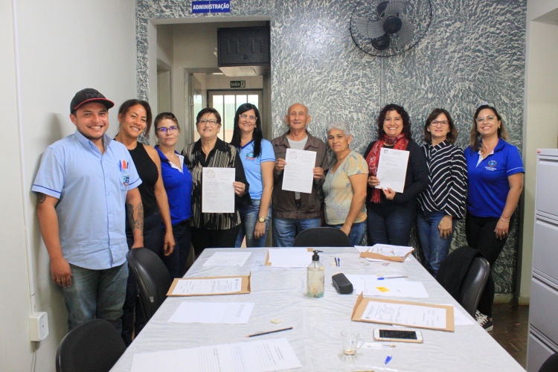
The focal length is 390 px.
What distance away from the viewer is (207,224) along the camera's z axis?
301cm

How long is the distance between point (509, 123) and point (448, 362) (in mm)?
3112

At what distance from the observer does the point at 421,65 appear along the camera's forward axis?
12.1 feet

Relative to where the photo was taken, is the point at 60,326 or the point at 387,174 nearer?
the point at 60,326

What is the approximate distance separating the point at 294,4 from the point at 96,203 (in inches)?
103

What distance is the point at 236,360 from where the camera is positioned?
125 cm

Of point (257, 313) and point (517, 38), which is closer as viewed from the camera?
point (257, 313)

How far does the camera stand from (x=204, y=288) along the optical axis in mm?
1889

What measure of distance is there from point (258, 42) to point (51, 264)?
293 centimetres

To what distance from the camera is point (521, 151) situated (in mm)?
3668

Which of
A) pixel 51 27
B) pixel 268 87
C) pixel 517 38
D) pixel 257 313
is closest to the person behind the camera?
pixel 257 313

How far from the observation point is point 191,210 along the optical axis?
3.04 meters

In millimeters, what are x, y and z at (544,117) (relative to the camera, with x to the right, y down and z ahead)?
(2399, -622, 3570)

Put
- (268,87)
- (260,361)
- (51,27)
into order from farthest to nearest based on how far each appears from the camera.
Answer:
(268,87), (51,27), (260,361)

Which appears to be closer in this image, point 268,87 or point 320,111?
point 320,111

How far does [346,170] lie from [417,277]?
1.30 m

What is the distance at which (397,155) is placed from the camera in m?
3.21

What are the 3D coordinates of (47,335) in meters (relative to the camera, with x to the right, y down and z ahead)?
(-1.37, 0.89, 2.35)

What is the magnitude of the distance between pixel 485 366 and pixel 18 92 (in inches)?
95.3

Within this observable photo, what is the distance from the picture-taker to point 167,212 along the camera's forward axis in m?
2.88

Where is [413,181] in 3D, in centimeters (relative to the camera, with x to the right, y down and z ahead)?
(111, -4, 325)

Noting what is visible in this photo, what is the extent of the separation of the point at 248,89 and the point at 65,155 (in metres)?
4.59

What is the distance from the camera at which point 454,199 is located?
3.18 metres
